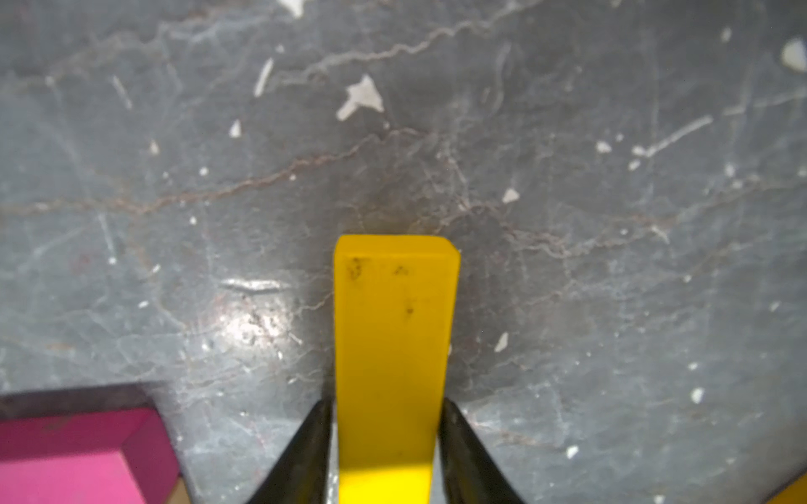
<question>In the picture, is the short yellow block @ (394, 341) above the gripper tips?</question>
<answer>Yes</answer>
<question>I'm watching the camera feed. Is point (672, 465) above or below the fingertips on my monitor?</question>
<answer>Below</answer>
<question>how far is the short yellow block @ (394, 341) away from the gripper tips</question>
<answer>Approx. 38 millimeters</answer>
